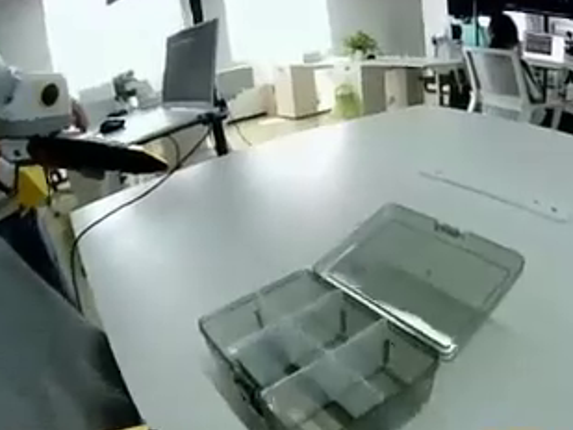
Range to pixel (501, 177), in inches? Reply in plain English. Measured from the camera, pixel (501, 177) is 25.5 inches away.
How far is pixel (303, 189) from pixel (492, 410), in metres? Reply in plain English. The estimated distance from pixel (492, 410) to pixel (303, 189) is 0.501 metres.
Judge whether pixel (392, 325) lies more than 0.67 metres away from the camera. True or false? false
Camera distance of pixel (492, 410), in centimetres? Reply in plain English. The depth of pixel (492, 410) is 23.4 centimetres.
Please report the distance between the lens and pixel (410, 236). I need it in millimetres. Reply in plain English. The depth of pixel (410, 236) is 365 millimetres.
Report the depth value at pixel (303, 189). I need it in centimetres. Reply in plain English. Along the camera's viewing axis, pixel (303, 189) is 68.3 centimetres out.
